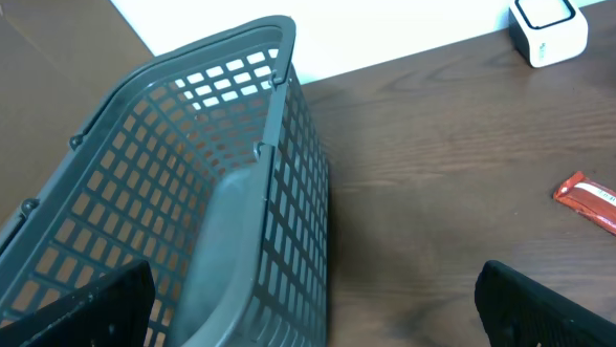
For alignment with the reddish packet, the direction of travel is right.
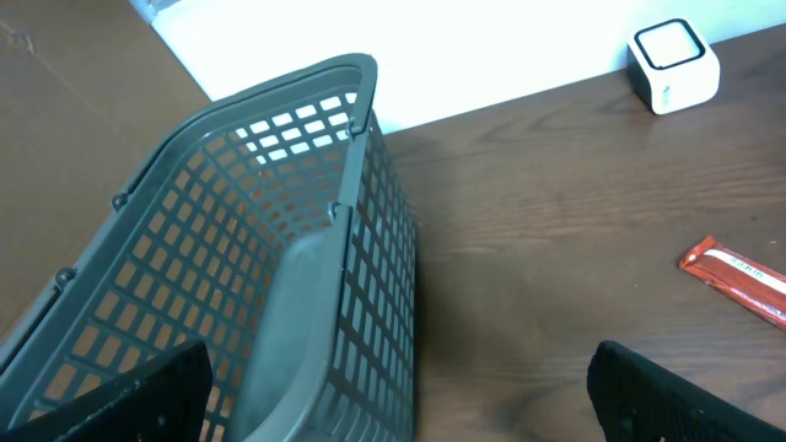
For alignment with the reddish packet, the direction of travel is right.
